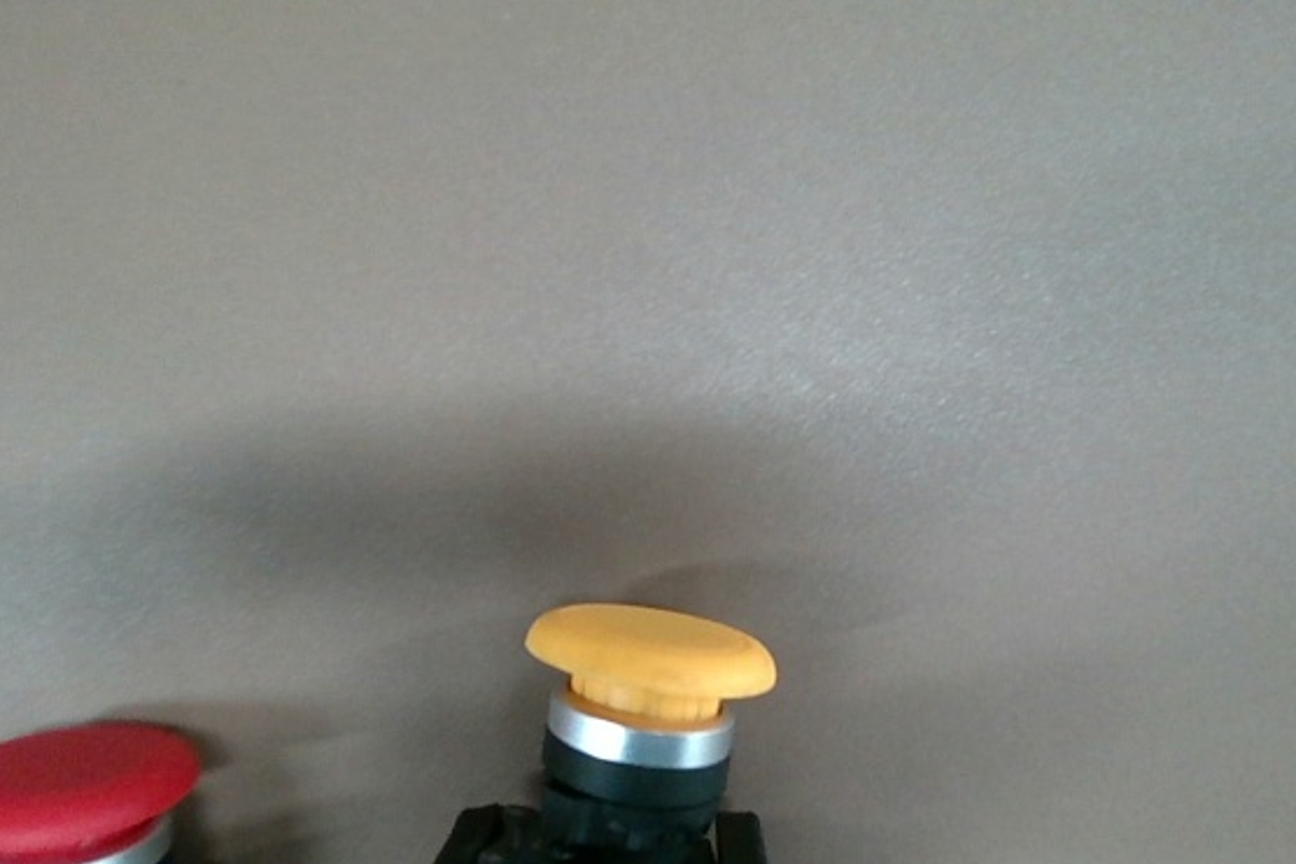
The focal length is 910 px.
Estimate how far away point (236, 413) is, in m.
0.164
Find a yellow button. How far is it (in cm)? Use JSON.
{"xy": [649, 664], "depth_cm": 13.5}
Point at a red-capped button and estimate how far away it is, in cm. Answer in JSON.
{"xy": [64, 795], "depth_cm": 14.4}
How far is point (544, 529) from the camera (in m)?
0.166
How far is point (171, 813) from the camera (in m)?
0.172
